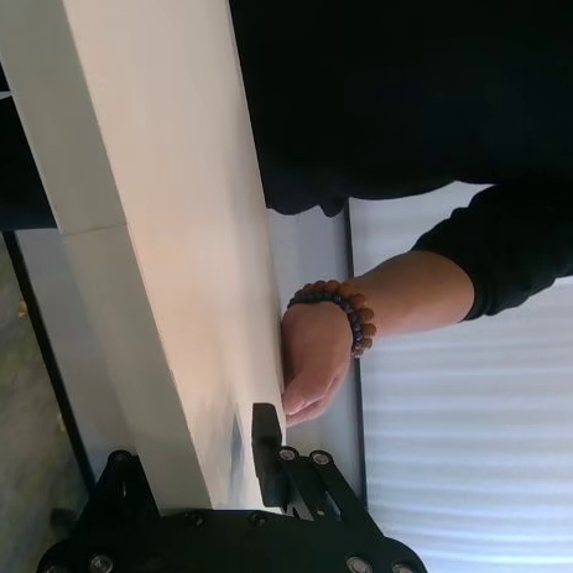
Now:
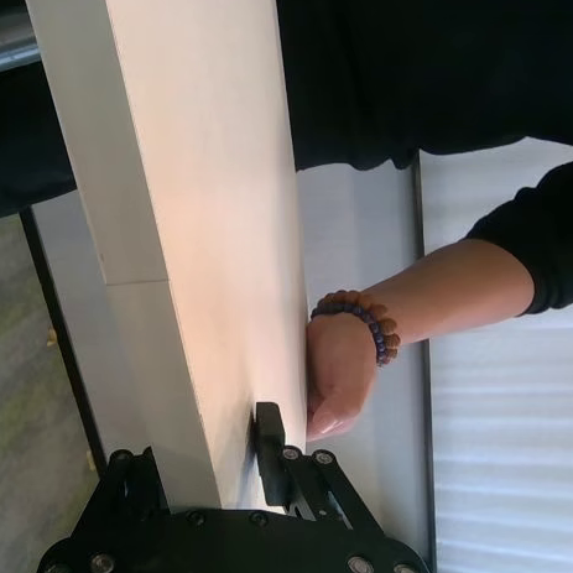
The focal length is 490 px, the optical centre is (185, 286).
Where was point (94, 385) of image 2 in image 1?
[63, 352]
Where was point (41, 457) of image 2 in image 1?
[15, 417]
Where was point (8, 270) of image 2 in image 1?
out of view
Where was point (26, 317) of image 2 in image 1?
out of view
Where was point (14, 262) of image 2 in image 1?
out of view
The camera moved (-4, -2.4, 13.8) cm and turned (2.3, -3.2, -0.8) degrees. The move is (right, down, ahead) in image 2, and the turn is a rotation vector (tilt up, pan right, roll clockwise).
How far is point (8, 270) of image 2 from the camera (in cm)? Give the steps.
In image 1: out of view, so can't triangulate
Estimated depth ~ 125.1 cm
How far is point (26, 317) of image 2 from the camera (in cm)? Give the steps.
In image 1: out of view, so can't triangulate
Estimated depth ~ 130.6 cm
